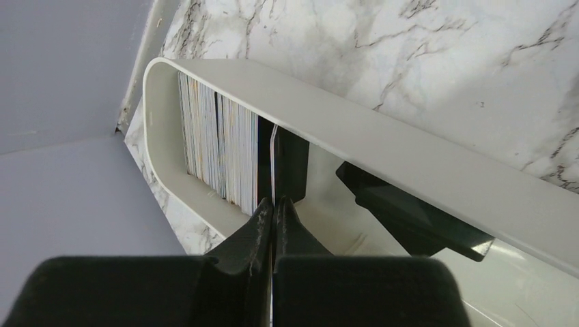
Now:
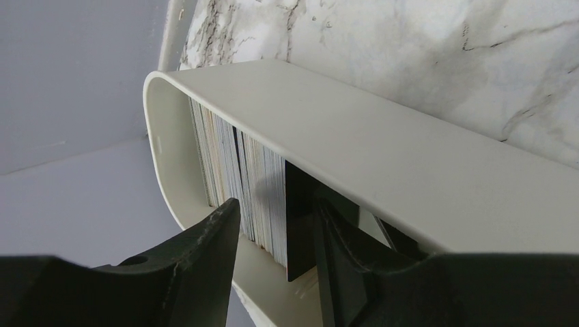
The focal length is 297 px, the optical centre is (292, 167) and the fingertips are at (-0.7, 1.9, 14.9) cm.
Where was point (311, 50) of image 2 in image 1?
[263, 49]
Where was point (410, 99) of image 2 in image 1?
[328, 81]
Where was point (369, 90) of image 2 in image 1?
[302, 77]
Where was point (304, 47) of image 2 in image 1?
[258, 47]
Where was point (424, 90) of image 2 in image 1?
[336, 74]
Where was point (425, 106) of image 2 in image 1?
[337, 85]
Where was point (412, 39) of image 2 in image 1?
[326, 41]
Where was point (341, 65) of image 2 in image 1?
[284, 59]
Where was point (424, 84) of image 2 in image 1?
[335, 70]
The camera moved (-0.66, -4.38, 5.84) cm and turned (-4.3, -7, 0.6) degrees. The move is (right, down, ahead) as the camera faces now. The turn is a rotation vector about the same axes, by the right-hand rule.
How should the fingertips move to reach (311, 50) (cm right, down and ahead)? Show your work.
In image 1: (263, 49)
Lens distortion: small
Without the rotation = (263, 49) rotated by (4.3, 7, -0.6) degrees = (298, 23)
Parallax in y = 23 - 50 = -27 px
Pixels from centre = 23 - 167 = -144 px
Depth = (focal length * move down - pixels from centre * move ahead) / parallax = (297 * (-4.38) - (-144) * 5.84) / (-27) = (-1300.86 - (-840.96)) / (-27) = -459.9 / (-27) = 17.0 cm
Right of the camera = (x - centre x) * depth / focal length = (311 - 292) * 17.0 / 297 = 1.1 cm
Down from the camera = (y - centre y) * depth / focal length = (50 - 167) * 17.0 / 297 = -6.7 cm
From the fingertips = (right, down, depth) - fingertips = (1.1, -6.7, 17.0) - (-0.7, 1.9, 14.9) = (1.8, -8.6, 2.1) cm
Between the fingers? no
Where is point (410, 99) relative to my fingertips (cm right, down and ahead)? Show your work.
In image 1: (328, 81)
Lens distortion: small
Without the rotation = (328, 81) rotated by (4.3, 7, -0.6) degrees = (366, 53)
Parallax in y = 53 - 99 = -46 px
Pixels from centre = 53 - 167 = -114 px
Depth = (focal length * move down - pixels from centre * move ahead) / parallax = (297 * (-4.38) - (-114) * 5.84) / (-46) = (-1300.86 - (-665.76)) / (-46) = -635.1 / (-46) = 13.8 cm
Right of the camera = (x - centre x) * depth / focal length = (410 - 292) * 13.8 / 297 = 5.5 cm
Down from the camera = (y - centre y) * depth / focal length = (99 - 167) * 13.8 / 297 = -3.2 cm
From the fingertips = (right, down, depth) - fingertips = (5.5, -3.2, 13.8) - (-0.7, 1.9, 14.9) = (6.2, -5.1, -1.1) cm
Between the fingers? no
